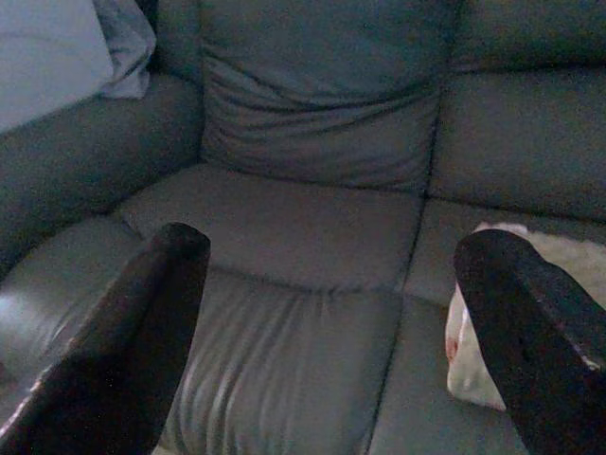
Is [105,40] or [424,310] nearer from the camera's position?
[424,310]

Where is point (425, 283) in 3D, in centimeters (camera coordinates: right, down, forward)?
(16.8, 7.9, 54.2)

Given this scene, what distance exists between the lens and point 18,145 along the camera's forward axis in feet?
2.03

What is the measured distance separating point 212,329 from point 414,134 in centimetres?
51.5

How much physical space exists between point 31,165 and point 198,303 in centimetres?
66.6

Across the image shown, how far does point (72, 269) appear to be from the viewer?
1.805ft

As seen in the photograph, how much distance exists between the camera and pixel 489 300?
86 millimetres

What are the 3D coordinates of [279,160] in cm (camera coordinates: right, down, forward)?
(-5.6, -13.7, 78.7)

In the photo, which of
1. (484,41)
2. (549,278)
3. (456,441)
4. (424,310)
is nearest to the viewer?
(549,278)

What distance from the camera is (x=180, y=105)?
847mm

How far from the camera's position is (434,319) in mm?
479

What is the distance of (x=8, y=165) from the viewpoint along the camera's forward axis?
0.59 meters

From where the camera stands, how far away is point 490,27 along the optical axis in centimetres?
65.3

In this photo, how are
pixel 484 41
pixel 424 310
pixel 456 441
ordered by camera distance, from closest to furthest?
1. pixel 456 441
2. pixel 424 310
3. pixel 484 41

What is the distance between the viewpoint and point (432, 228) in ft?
2.15

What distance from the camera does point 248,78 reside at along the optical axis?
0.77 m

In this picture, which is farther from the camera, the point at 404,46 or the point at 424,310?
the point at 404,46

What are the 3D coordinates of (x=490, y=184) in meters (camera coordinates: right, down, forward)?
(0.333, -0.079, 0.695)

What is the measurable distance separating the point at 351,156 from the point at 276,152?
0.15 m

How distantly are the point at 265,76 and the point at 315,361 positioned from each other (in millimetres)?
558

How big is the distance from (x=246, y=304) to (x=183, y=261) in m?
0.44

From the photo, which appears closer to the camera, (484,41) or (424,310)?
(424,310)

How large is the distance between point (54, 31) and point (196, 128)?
0.995 feet
